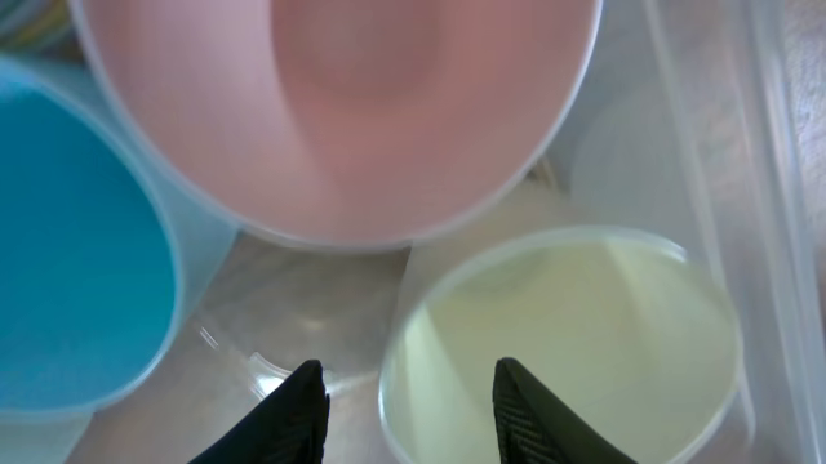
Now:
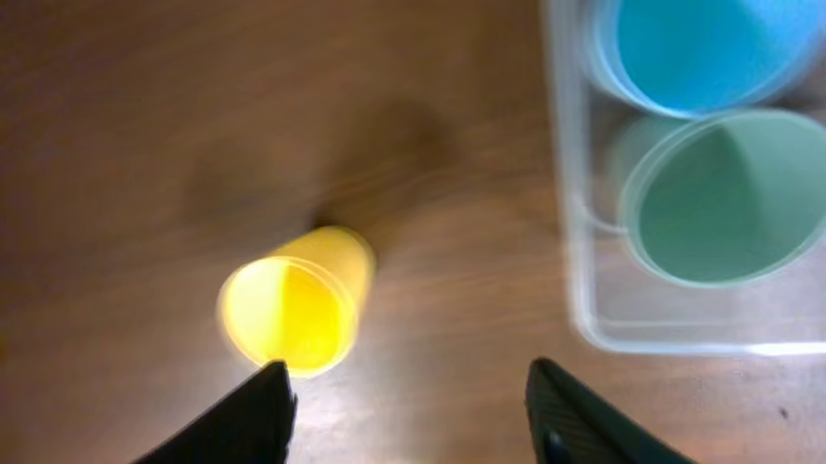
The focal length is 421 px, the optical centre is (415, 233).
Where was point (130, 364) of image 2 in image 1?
out of view
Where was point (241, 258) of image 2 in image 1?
out of view
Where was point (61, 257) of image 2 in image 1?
out of view
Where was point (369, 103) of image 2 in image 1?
out of view
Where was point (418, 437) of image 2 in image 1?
out of view
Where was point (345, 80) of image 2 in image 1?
out of view
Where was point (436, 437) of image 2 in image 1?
out of view
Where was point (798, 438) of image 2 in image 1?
out of view
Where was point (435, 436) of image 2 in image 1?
out of view
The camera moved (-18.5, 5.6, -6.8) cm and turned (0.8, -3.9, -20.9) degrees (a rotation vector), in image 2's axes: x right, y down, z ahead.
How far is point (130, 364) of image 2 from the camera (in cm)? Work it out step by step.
Same point in image 1: out of view, so can't triangulate
Depth by eye ≈ 40.2 cm
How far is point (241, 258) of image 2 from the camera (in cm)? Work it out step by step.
Same point in image 1: out of view, so can't triangulate
Depth by eye ≈ 33.5 cm
